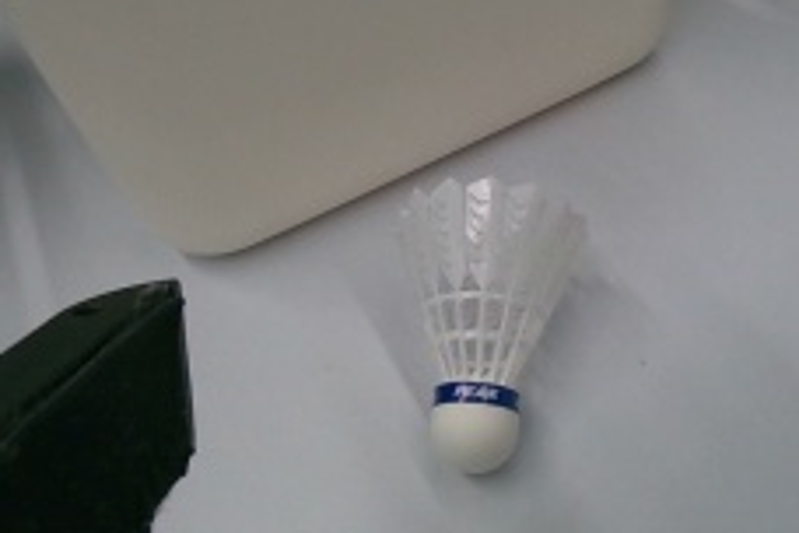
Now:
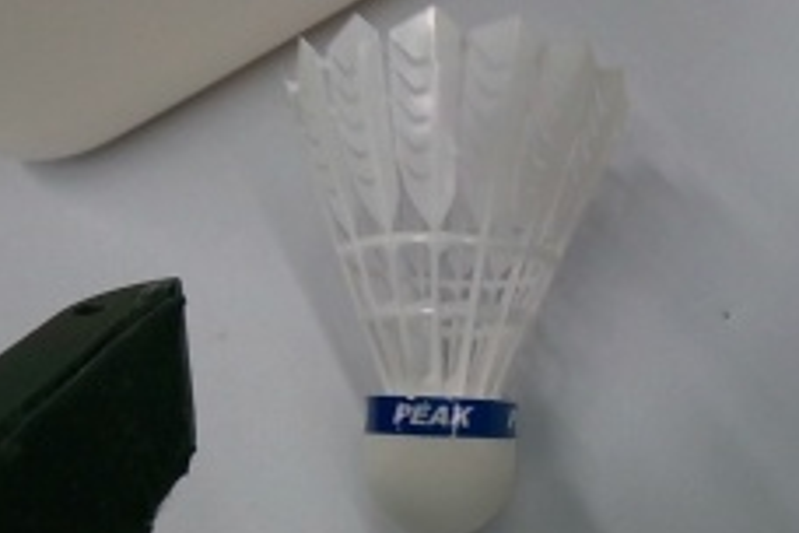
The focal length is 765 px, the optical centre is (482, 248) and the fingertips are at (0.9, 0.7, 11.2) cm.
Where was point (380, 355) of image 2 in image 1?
[444, 363]
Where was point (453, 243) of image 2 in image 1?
[492, 298]
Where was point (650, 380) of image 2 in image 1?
[598, 397]
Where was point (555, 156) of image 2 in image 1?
[549, 257]
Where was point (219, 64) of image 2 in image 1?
[334, 200]
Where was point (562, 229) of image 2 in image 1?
[550, 300]
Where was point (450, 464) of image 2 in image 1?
[485, 419]
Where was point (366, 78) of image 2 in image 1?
[451, 209]
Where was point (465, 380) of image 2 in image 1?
[494, 375]
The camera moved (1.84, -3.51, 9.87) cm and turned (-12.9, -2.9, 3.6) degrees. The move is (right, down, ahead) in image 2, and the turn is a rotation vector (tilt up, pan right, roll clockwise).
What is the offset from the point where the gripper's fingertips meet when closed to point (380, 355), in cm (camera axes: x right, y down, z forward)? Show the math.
Same point in image 1: (444, 363)
Lens distortion: small
With the camera's turn undone = (444, 363) rotated by (12.9, 2.9, -3.6) degrees = (485, 191)
Shift in y = 191 - 355 = -164 px
Pixels from centre = 191 - 248 = -57 px
Depth = (focal length * move down - pixels from centre * move ahead) / shift = (765 * (-3.51) - (-57) * 9.87) / (-164) = (-2685.15 - (-562.59)) / (-164) = -2122.56 / (-164) = 12.9 cm
Right of the camera = (x - centre x) * depth / focal length = (380 - 482) * 12.9 / 765 = -1.7 cm
Down from the camera = (y - centre y) * depth / focal length = (355 - 248) * 12.9 / 765 = 1.8 cm
From the fingertips = (right, down, depth) - fingertips = (-1.7, 1.8, 12.9) - (0.9, 0.7, 11.2) = (-2.6, 1.1, 1.7) cm
Between the fingers? maybe
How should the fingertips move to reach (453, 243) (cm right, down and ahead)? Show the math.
Same point in image 1: (492, 298)
Lens distortion: small
With the camera's turn undone = (492, 298) rotated by (12.9, 2.9, -3.6) degrees = (529, 123)
Shift in y = 123 - 243 = -120 px
Pixels from centre = 123 - 248 = -125 px
Depth = (focal length * move down - pixels from centre * move ahead) / shift = (765 * (-3.51) - (-125) * 9.87) / (-120) = (-2685.15 - (-1233.75)) / (-120) = -1451.4 / (-120) = 12.1 cm
Right of the camera = (x - centre x) * depth / focal length = (453 - 482) * 12.1 / 765 = -0.5 cm
Down from the camera = (y - centre y) * depth / focal length = (243 - 248) * 12.1 / 765 = -0.1 cm
From the fingertips = (right, down, depth) - fingertips = (-0.5, -0.1, 12.1) - (0.9, 0.7, 11.2) = (-1.4, -0.8, 0.9) cm
Between the fingers? maybe
